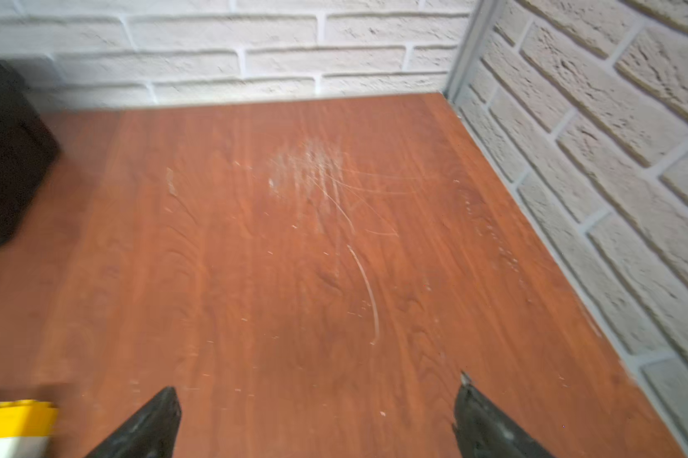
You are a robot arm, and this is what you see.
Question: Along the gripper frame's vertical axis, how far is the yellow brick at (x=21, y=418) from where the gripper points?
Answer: down: 132 mm

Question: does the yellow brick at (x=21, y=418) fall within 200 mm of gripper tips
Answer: no

